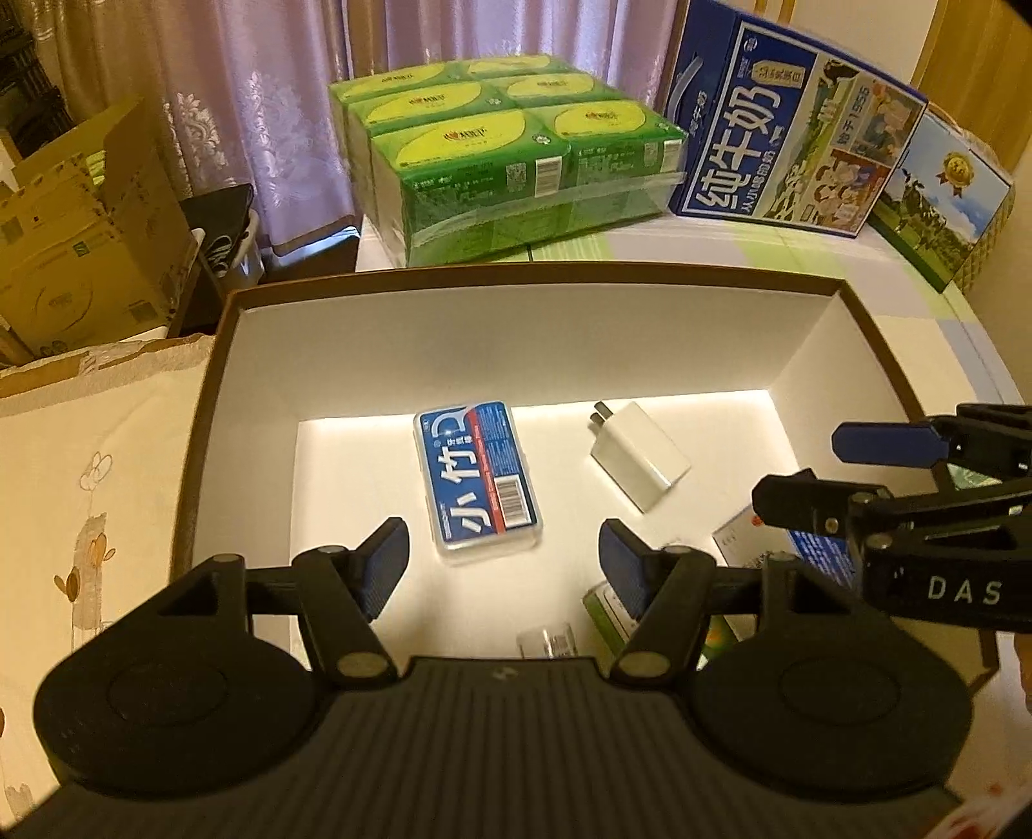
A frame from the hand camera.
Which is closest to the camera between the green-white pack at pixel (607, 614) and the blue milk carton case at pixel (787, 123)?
the green-white pack

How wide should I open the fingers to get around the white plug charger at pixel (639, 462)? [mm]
Approximately 55 mm.

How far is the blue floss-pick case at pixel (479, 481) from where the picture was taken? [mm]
Approximately 246 mm.

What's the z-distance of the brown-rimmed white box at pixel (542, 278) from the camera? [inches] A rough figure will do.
Roughly 9 in.

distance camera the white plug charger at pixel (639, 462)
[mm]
Maybe 253 mm.

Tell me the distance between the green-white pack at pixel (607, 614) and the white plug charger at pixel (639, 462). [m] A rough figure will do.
My estimate is 0.08 m.

